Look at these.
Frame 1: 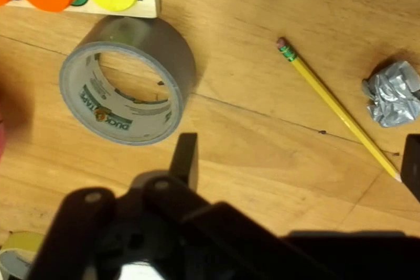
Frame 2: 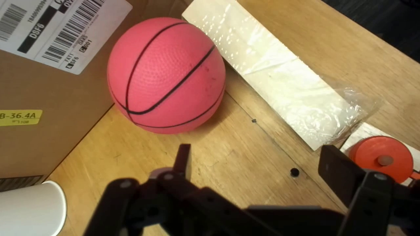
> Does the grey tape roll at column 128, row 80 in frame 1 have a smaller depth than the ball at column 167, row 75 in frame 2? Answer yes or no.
No
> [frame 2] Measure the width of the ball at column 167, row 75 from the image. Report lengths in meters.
Approximately 0.106 meters
